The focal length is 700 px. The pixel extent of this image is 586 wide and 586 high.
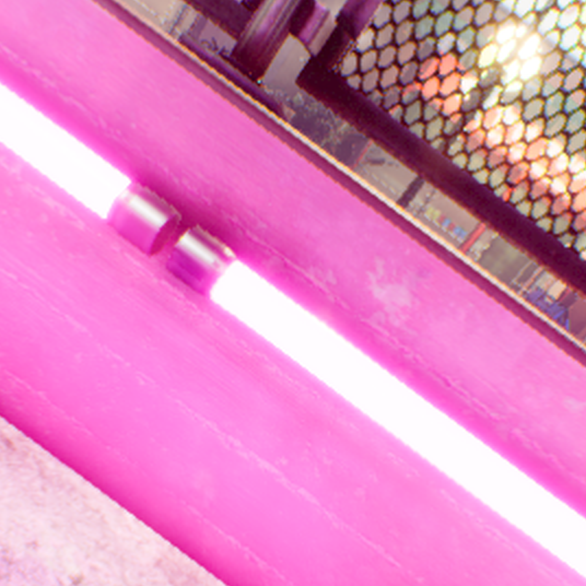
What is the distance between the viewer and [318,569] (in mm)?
1436

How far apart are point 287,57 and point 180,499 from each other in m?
11.4

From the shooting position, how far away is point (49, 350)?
1477 mm

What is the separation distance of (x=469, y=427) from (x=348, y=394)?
321mm

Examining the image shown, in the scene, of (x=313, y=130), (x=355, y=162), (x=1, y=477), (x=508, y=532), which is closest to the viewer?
(x=1, y=477)

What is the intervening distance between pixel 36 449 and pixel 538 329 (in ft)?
3.28

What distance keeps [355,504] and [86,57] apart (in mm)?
1021

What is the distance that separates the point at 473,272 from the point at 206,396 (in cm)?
58

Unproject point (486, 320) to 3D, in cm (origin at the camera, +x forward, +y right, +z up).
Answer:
(132, 36, -6)

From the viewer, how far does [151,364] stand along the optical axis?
1.44 metres

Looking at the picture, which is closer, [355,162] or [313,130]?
[313,130]

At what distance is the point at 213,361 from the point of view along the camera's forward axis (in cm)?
142

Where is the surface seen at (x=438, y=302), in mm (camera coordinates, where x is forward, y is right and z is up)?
(1334, 272, -27)

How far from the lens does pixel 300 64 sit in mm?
12003

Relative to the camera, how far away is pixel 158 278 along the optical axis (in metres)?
1.42

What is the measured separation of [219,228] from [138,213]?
24 cm

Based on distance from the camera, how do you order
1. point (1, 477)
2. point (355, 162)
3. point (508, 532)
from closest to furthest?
point (1, 477)
point (508, 532)
point (355, 162)

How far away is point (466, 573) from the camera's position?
4.54 ft

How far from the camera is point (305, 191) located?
135cm

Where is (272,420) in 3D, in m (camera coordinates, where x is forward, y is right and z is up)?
(1.41, -0.04, -0.27)

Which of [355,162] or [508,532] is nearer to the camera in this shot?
[508,532]

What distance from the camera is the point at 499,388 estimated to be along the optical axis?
1333 mm

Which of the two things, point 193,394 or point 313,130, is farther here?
point 313,130
